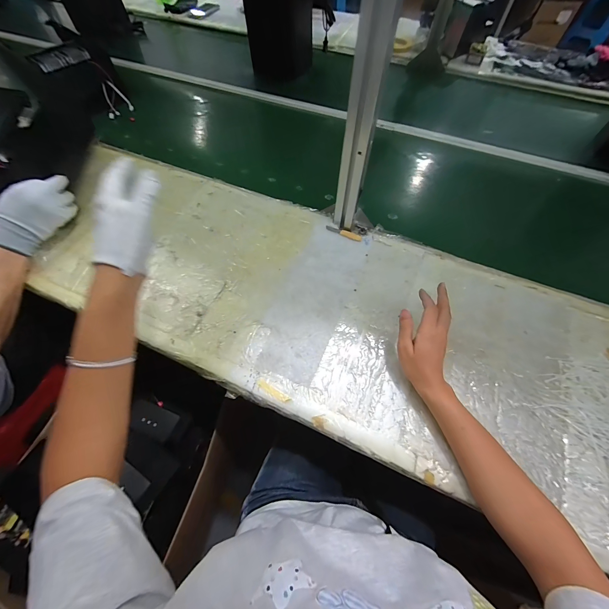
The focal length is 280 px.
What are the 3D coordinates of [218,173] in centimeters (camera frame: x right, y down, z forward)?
(-22.2, -33.7, 71.1)

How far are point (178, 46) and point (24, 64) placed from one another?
2.295ft

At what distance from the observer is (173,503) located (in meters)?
0.68

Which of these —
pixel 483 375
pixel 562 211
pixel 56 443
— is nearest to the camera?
pixel 56 443

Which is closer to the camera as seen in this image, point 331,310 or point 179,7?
point 331,310

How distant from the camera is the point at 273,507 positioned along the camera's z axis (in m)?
0.49

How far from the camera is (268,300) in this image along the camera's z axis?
523 mm

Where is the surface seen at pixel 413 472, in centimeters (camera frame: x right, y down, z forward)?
(15.4, 23.8, 39.2)

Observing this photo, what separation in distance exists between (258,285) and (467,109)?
3.684 ft

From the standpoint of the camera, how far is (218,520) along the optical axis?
1005 mm

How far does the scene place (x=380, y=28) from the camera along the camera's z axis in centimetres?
32.4

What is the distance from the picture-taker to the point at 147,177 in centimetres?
29.0

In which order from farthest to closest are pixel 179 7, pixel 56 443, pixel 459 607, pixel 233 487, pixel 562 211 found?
pixel 179 7
pixel 233 487
pixel 562 211
pixel 56 443
pixel 459 607

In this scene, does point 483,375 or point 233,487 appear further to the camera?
point 233,487

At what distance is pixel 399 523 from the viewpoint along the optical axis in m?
0.51

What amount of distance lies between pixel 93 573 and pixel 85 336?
0.625 feet

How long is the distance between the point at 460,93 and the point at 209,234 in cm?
106.5

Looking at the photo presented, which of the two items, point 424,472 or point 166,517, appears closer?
point 424,472

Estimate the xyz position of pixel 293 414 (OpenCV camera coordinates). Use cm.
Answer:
(-1.7, 17.1, 42.8)

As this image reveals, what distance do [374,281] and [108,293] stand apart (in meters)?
0.43

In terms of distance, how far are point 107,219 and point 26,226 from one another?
44.4 centimetres

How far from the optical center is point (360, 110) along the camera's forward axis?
40.3 centimetres

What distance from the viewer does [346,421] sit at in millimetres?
421
